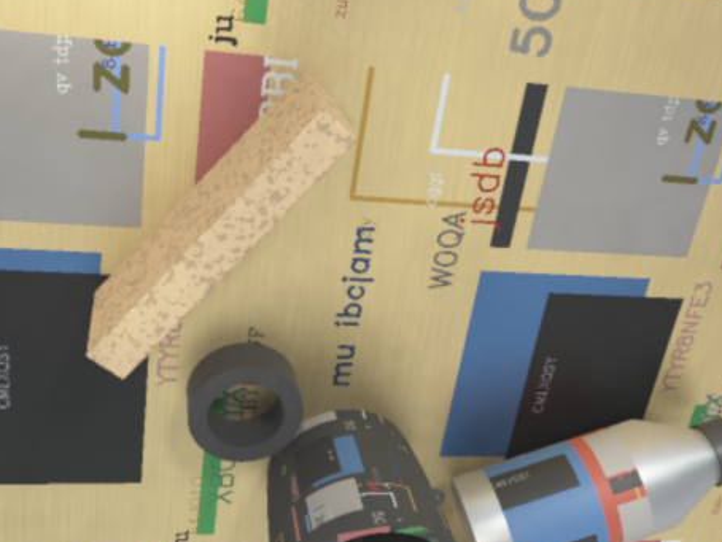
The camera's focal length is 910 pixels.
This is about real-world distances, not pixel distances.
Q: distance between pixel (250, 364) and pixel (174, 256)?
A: about 7.2 cm
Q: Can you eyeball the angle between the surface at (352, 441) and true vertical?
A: about 4°
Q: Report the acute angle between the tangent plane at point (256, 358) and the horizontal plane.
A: about 90°
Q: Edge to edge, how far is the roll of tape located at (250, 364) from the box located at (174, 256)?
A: about 3.7 cm
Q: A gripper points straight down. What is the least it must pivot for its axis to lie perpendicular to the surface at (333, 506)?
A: about 89°
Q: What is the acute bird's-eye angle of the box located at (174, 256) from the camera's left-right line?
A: about 45°
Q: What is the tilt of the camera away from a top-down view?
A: about 29°
